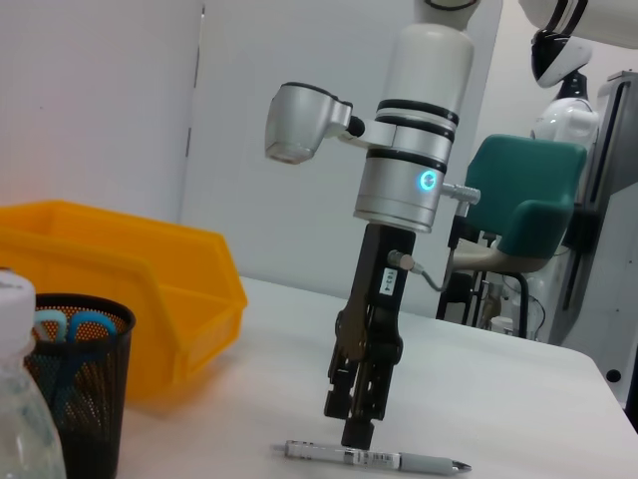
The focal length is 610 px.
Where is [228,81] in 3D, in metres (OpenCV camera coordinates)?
(-0.120, -0.230, 0.873)

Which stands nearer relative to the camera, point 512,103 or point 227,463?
point 227,463

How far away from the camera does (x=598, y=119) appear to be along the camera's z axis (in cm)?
192.3

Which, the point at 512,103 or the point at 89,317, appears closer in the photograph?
the point at 89,317

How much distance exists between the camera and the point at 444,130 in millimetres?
404

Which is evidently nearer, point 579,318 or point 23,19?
point 23,19

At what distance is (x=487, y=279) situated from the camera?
2.500 metres

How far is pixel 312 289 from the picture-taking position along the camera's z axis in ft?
2.959

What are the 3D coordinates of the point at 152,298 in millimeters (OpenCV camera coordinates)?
(-120, 43, 454)

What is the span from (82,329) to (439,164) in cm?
24.9

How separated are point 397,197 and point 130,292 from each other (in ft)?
0.700

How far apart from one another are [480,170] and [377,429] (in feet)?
4.827

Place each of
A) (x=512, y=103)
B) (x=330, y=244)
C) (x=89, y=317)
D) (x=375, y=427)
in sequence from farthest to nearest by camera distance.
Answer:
(x=512, y=103), (x=330, y=244), (x=375, y=427), (x=89, y=317)

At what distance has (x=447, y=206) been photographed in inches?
33.10

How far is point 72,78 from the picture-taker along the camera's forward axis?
0.613 m

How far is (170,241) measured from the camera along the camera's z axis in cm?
58.5

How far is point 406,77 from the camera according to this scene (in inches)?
15.89

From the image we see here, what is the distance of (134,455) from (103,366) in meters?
0.097

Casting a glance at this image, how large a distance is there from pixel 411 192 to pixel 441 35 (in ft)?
0.339

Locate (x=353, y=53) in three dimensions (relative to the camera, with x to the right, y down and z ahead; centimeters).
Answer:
(5.5, -25.6, 82.8)

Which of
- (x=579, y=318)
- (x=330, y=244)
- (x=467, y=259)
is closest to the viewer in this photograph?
(x=330, y=244)

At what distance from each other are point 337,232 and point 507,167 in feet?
3.498

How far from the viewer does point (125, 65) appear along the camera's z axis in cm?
70.2
